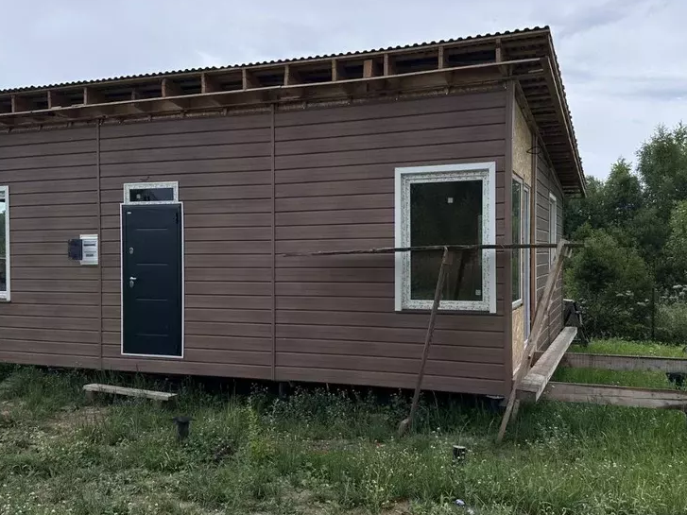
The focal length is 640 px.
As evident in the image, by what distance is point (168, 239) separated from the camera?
727 cm

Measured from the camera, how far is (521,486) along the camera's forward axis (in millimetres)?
3948

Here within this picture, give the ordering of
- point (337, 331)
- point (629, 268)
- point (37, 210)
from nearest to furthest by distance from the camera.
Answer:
point (337, 331)
point (37, 210)
point (629, 268)

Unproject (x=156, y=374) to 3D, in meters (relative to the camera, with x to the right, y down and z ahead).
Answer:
(-2.21, 1.39, 7.55)

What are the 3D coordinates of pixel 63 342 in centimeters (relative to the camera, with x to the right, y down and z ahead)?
(-341, 104, 779)

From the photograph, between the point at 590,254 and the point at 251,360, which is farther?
the point at 590,254

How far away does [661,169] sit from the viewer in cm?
2503

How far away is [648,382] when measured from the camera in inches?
288

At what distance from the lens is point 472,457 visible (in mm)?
4665

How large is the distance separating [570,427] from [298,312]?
113 inches

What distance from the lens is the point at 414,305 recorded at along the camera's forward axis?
6210 mm

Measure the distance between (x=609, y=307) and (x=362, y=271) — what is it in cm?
904

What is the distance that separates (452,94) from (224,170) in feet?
8.54

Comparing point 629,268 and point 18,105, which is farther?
point 629,268

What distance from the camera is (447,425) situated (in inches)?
229

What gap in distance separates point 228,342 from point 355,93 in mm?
2998

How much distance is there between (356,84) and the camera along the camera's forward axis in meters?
6.26

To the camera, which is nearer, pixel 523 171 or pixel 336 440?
pixel 336 440

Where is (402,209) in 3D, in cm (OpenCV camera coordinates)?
(57, -47, 620)

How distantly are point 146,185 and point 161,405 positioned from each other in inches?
98.5

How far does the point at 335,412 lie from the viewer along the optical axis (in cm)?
610

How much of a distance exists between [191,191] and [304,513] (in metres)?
4.18

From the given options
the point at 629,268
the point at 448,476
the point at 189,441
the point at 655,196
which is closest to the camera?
the point at 448,476
